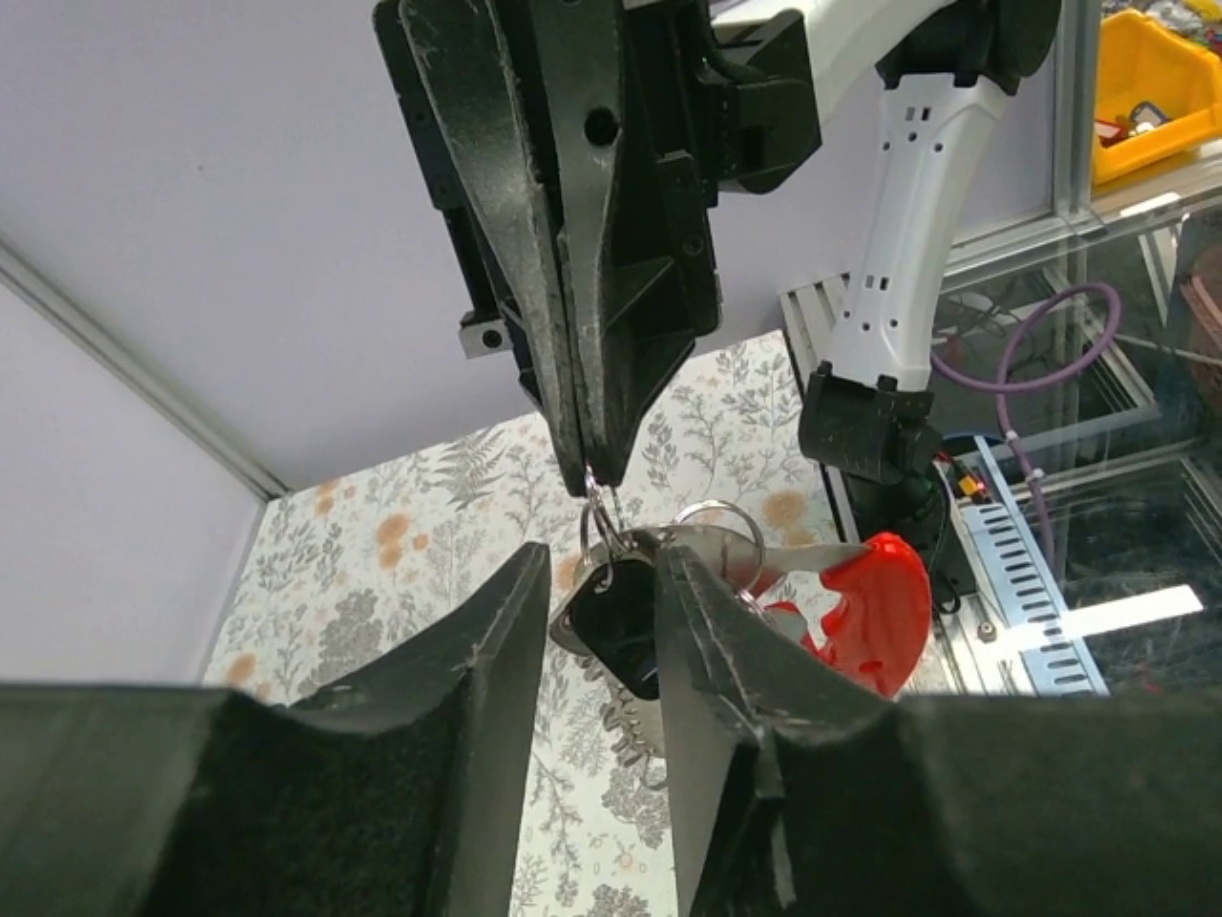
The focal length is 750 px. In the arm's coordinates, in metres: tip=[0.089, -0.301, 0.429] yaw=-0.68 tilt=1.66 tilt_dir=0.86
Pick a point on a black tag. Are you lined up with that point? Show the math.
Black tag: pixel (613, 619)
Where the gripper would land if lowered vertically: (610, 581)
Error right in the image: about -0.003 m
Error up in the image: about -0.005 m
Image right, in the arm's axes = (cos(yaw), sin(yaw)) = (cos(-0.68), sin(-0.68)) = (0.778, -0.629)
Image up, in the arm's axes = (-sin(yaw), cos(yaw)) = (0.629, 0.778)
Move = error right * image right + error up * image up = -0.003 * (0.778, -0.629) + (-0.005) * (0.629, 0.778) = (-0.005, -0.002) m
Target = tip + move = (0.089, -0.301) + (-0.005, -0.002) = (0.084, -0.303) m
Distance to move = sqrt((-0.005)^2 + (-0.002)^2) = 0.005 m
Lined up (within 0.02 m)? 0.005 < 0.02, so yes
